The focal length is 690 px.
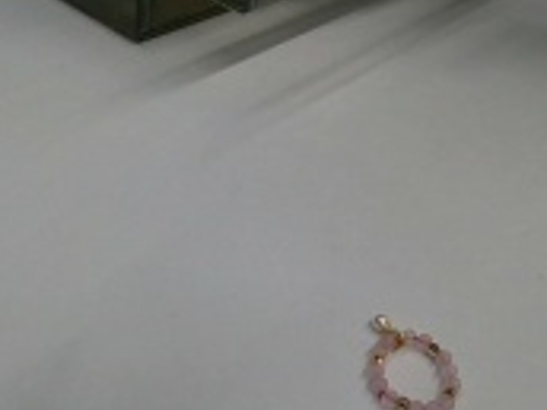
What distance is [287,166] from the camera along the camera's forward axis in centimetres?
25.9

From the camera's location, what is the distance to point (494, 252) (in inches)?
9.43

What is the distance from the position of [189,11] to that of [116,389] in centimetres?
20.2

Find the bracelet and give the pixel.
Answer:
[408,373]

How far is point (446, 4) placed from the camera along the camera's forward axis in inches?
15.59

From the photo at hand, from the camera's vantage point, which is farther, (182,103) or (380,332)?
(182,103)

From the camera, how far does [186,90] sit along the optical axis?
0.944ft

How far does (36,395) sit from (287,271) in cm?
8.4

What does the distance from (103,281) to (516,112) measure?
206 millimetres

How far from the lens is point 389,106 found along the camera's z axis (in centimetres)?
30.4

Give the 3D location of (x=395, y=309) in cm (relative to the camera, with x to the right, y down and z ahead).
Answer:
(3.7, 3.2, 21.1)

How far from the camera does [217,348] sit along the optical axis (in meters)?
0.190

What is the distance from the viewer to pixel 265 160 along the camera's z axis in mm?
259

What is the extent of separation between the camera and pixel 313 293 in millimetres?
211

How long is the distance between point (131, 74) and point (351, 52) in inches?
4.24

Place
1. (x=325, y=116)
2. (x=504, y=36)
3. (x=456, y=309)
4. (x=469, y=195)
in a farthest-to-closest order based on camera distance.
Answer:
(x=504, y=36), (x=325, y=116), (x=469, y=195), (x=456, y=309)

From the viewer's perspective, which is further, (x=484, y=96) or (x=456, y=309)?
(x=484, y=96)

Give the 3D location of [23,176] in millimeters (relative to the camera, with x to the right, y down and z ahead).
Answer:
(-85, -10, 232)
